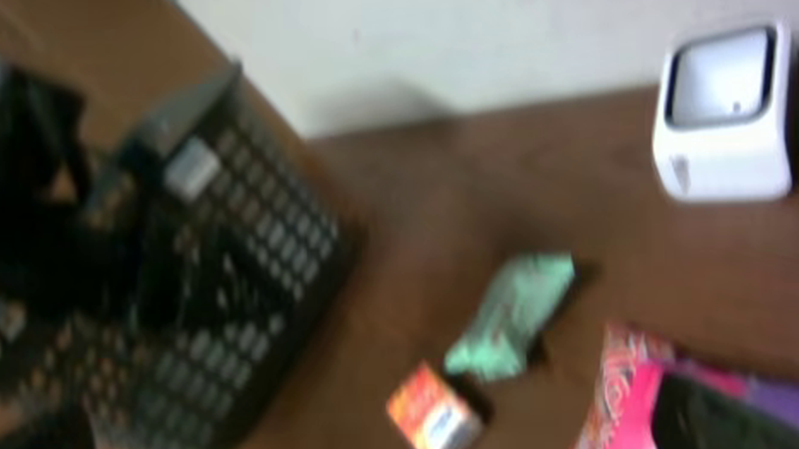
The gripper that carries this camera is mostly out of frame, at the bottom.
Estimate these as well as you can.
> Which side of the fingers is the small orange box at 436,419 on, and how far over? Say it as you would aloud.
right six centimetres
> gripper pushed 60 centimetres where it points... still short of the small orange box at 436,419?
no
